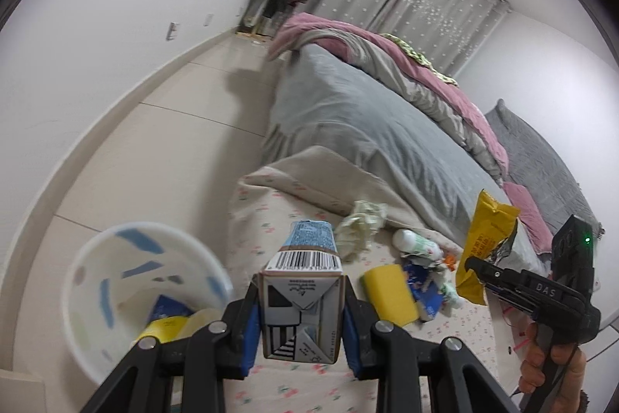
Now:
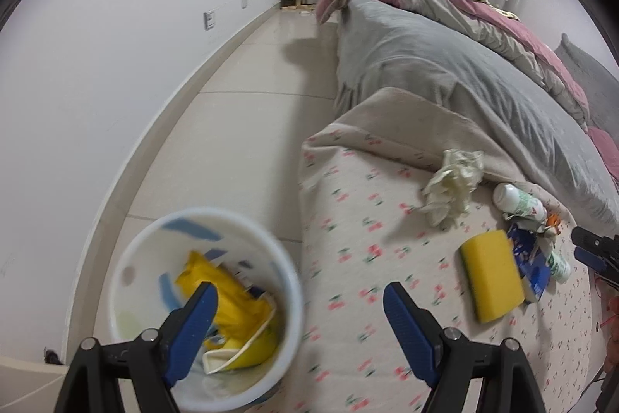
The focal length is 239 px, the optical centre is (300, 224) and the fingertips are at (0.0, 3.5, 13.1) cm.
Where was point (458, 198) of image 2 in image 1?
[362, 239]
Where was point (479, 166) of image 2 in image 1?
[382, 215]
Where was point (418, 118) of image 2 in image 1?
[338, 175]
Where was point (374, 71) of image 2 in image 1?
[311, 129]
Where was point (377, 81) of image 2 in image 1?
[312, 139]
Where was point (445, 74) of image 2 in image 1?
[368, 142]
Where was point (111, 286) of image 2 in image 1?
[64, 284]
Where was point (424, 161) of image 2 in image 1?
[337, 207]
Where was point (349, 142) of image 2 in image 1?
[279, 185]
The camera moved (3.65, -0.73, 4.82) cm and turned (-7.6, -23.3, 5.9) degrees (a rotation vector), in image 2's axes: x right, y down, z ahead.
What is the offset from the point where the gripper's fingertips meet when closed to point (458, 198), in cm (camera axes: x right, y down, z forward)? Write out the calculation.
In image 1: (362, 239)
Lens distortion: too large to triangulate
Depth by eye: about 18.4 cm
Right of the camera: about 14.5 cm
Down from the camera: about -2.3 cm
From the fingertips = (right, down, depth) - fingertips = (14.5, -2.3, 18.4) - (0.0, 3.5, 13.1) = (14.5, -5.8, 5.3) cm
If I closed now, would that point be between the fingertips? no
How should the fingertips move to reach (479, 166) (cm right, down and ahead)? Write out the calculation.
In image 1: (382, 215)
Lens distortion: too large to triangulate
Depth by eye: about 17.7 cm
Right of the camera: about 17.2 cm
Down from the camera: about -5.5 cm
From the fingertips = (right, down, depth) - fingertips = (17.2, -5.5, 17.7) - (0.0, 3.5, 13.1) = (17.2, -9.0, 4.6) cm
If I closed now, would that point be between the fingertips? no
